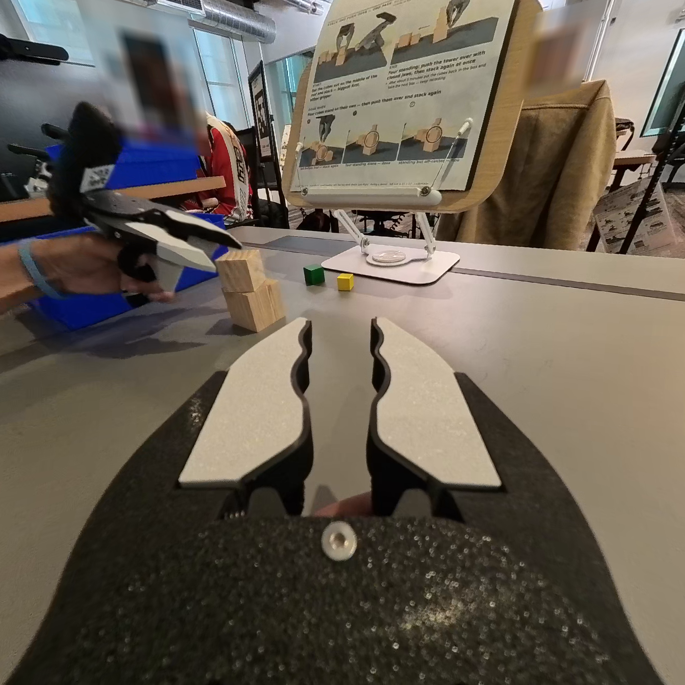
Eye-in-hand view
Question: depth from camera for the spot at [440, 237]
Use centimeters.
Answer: about 149.7 cm

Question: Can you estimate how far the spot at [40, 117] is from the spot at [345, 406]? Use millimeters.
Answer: about 4374 mm

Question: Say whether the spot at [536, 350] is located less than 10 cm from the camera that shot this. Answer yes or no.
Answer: no

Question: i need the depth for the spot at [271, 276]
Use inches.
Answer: about 21.0 in

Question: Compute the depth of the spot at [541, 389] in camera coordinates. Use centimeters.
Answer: about 24.2 cm

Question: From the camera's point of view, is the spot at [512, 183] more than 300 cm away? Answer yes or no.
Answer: no

